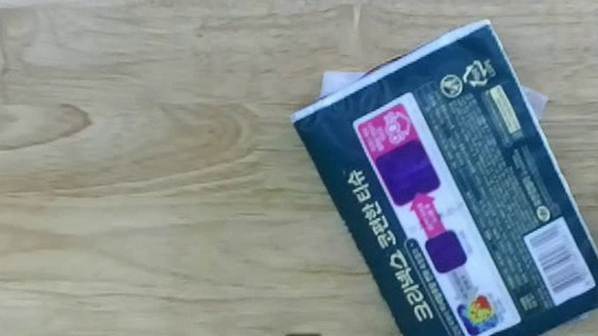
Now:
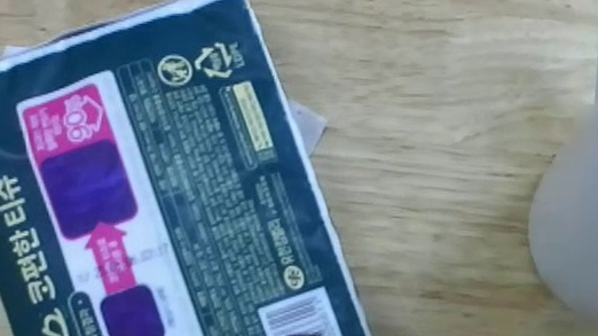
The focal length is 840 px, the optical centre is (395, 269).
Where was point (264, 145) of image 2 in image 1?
[515, 128]
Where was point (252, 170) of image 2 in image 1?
[509, 146]
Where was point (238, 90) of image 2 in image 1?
[493, 92]
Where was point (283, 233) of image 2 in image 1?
[533, 185]
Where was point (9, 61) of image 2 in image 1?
[342, 92]
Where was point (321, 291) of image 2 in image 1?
[561, 220]
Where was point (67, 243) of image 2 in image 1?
[398, 209]
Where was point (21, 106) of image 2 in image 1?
[355, 123]
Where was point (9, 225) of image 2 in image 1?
[361, 201]
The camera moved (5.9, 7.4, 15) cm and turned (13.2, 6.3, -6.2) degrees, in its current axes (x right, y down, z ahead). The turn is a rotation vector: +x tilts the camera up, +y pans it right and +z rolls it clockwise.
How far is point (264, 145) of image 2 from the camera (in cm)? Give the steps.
Match in image 1: (515, 128)
Lens distortion: small
Corrected for the turn = (515, 128) rotated by (-13.2, -6.3, 6.2) degrees = (425, 332)
Parallax in y = 332 - 145 = 187 px
Pixels from centre = 332 - 269 = 63 px
Depth = (focal length · move down - pixels from centre · move ahead) / parallax = (840 · 7.4 - 63 · 15) / 187 = (6216 - 945) / 187 = 5271 / 187 = 28.2 cm
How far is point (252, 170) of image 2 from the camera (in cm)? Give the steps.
Match in image 1: (509, 146)
Lens distortion: small
Corrected for the turn = (509, 146) rotated by (-13.2, -6.3, 6.2) degrees = (417, 348)
Parallax in y = 348 - 170 = 178 px
Pixels from centre = 348 - 269 = 79 px
Depth = (focal length · move down - pixels from centre · move ahead) / parallax = (840 · 7.4 - 79 · 15) / 178 = (6216 - 1185) / 178 = 5031 / 178 = 28.3 cm
